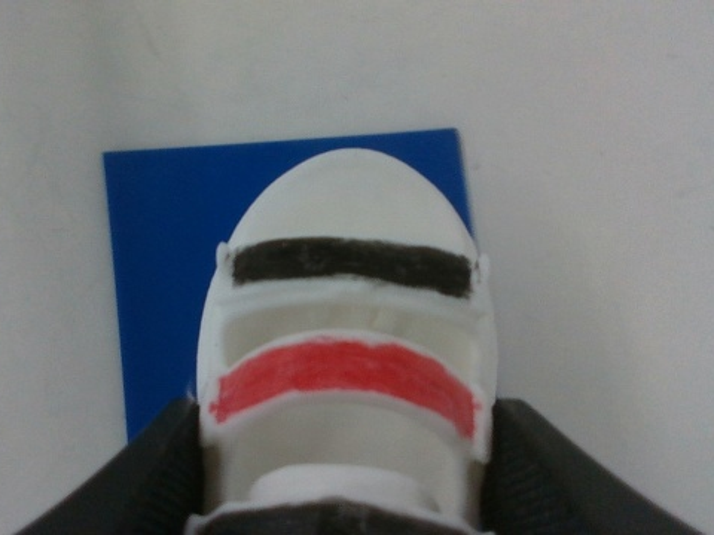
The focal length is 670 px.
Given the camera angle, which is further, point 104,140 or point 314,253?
point 104,140

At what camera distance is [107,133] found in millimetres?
189

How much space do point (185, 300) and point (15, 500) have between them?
0.223ft

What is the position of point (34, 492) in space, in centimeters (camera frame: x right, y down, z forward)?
(-8.5, 6.0, 17.4)

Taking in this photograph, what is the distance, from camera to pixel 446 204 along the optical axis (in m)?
0.200

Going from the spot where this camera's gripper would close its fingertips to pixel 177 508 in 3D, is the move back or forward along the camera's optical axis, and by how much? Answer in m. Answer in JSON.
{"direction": "back", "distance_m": 0.024}

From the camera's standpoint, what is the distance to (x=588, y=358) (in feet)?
0.672

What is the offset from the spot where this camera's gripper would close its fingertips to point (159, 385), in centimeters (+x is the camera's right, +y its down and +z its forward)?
(-5.3, 0.1, 6.3)

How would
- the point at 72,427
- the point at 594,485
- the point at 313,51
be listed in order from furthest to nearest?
the point at 313,51 > the point at 72,427 > the point at 594,485

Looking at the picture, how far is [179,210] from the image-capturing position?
18.9 centimetres

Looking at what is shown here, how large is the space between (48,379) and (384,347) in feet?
0.389

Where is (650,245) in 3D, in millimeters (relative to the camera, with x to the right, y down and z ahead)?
(89, -7, 211)

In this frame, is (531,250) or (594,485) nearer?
(594,485)

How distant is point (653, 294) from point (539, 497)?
0.433 ft

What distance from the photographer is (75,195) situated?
0.186 metres

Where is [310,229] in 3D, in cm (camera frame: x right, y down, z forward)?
(-0.8, -0.6, 11.0)

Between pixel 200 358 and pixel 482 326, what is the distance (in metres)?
0.079

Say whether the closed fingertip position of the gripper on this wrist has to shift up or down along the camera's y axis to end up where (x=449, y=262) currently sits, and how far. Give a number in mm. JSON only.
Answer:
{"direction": "up", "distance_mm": 32}

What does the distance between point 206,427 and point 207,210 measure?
100 mm

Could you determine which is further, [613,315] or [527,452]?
[613,315]

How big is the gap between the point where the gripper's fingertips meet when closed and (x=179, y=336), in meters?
0.082

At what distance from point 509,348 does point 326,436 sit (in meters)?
0.118

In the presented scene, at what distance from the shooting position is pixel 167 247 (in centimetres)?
18.7

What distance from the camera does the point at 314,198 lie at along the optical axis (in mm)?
115

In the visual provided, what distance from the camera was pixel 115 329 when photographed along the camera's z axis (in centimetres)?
18.3

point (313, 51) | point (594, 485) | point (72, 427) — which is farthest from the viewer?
point (313, 51)

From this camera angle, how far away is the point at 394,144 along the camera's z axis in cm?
20.3
